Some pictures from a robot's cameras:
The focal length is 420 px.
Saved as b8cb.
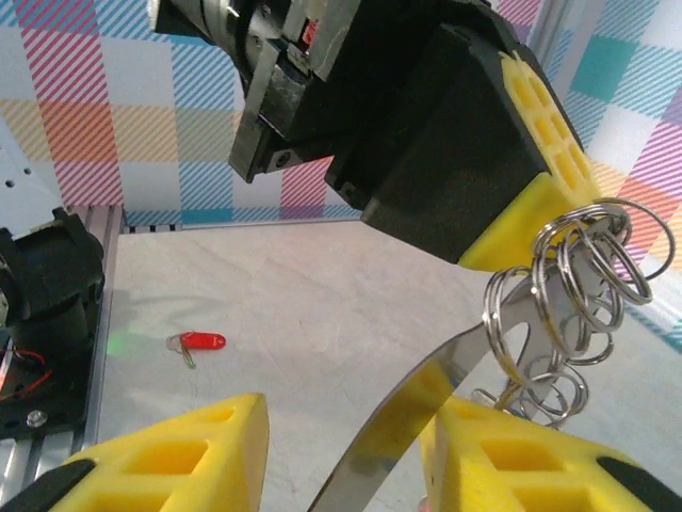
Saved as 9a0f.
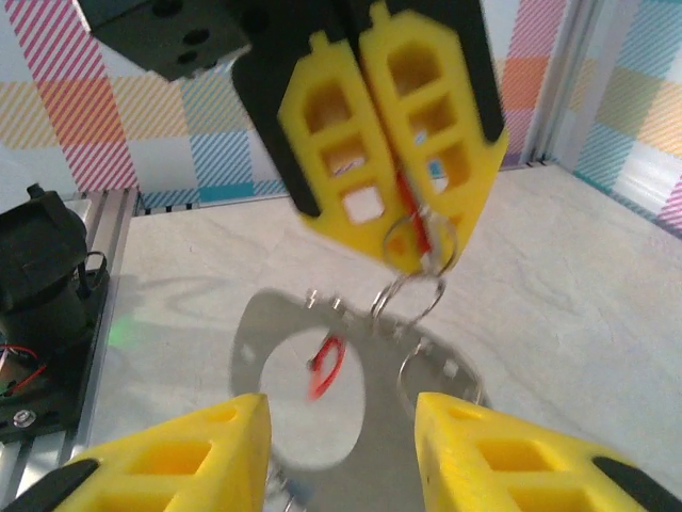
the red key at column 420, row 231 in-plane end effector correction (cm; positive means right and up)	+2, +3
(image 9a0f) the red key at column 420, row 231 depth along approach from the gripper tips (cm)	3
